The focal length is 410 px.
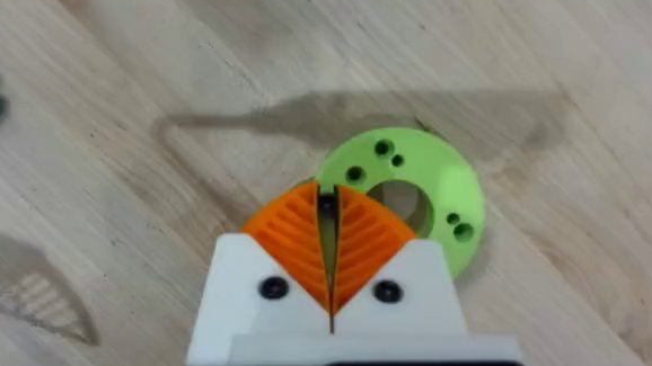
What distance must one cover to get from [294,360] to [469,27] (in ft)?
0.61

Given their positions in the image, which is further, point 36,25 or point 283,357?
point 36,25

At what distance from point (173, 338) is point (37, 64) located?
165 mm

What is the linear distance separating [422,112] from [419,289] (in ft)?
0.37

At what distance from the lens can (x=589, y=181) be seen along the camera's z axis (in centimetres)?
22.5

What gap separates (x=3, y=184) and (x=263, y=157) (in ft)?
0.47

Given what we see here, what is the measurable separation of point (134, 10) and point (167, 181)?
0.298 ft

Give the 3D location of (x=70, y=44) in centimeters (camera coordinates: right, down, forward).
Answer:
(-13.4, -7.3, 21.4)

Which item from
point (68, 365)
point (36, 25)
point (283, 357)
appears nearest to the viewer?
point (283, 357)

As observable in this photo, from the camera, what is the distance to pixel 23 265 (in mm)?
227

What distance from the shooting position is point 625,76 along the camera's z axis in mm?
219

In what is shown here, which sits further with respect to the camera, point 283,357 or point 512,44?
point 512,44

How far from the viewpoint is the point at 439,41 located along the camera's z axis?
0.22 meters

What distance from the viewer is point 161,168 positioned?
0.727 feet

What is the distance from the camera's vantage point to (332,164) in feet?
0.67

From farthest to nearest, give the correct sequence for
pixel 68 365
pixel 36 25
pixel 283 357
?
pixel 68 365 → pixel 36 25 → pixel 283 357

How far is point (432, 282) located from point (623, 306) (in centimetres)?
16.1

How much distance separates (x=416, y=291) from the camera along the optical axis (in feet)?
0.46

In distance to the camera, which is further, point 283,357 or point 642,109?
point 642,109

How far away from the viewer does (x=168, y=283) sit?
22.9 centimetres

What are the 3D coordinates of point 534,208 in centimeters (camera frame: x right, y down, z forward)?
(11.3, 1.4, 22.6)

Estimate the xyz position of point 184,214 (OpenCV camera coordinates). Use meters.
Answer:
(-0.077, 0.017, 0.225)

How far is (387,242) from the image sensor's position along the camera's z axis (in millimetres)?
164
